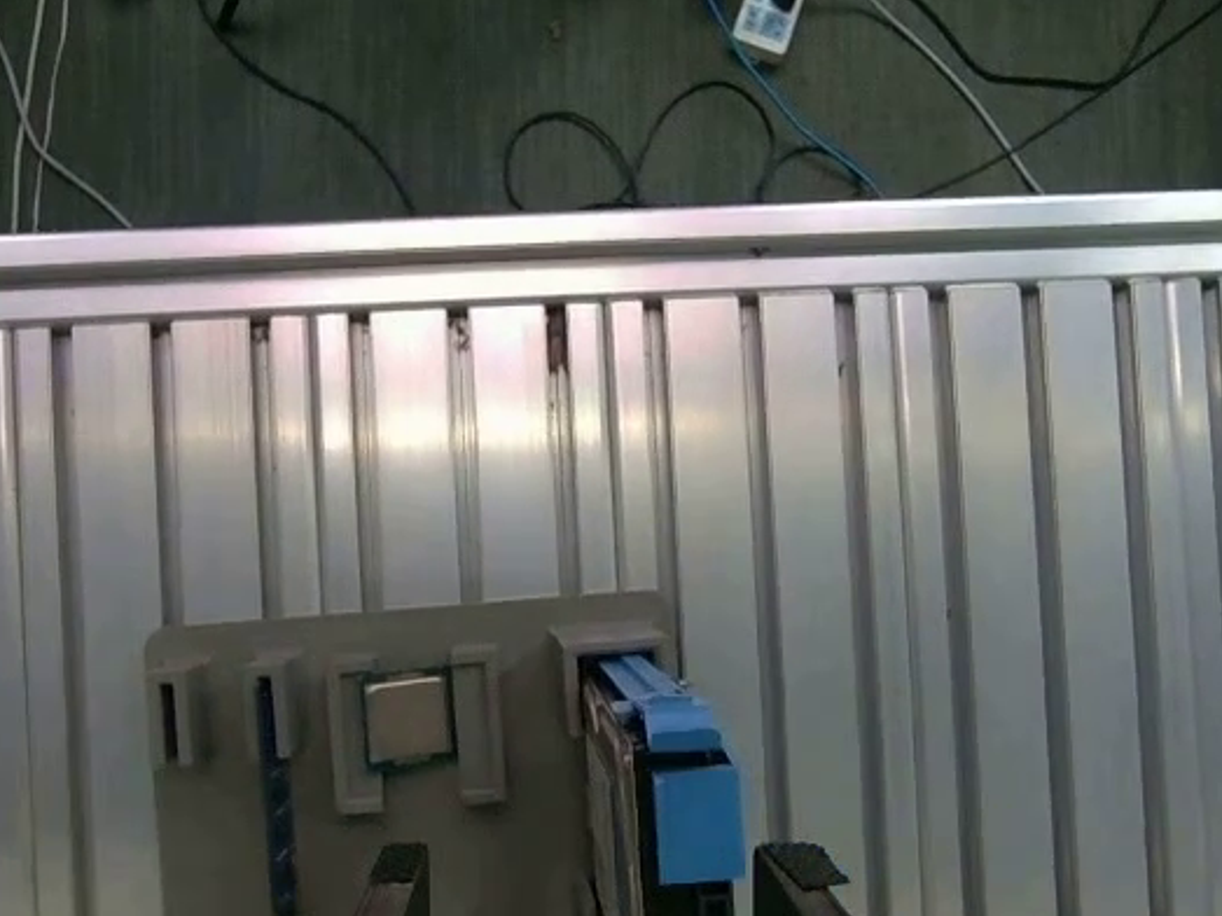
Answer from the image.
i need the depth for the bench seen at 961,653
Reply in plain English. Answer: The bench seen at 961,653 sits 38.5 cm from the camera.
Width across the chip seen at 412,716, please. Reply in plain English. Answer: In reality, the chip seen at 412,716 is 3.2 cm wide.
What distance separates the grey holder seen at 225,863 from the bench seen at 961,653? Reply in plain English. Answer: The straight-line distance between the grey holder seen at 225,863 and the bench seen at 961,653 is 30.9 cm.
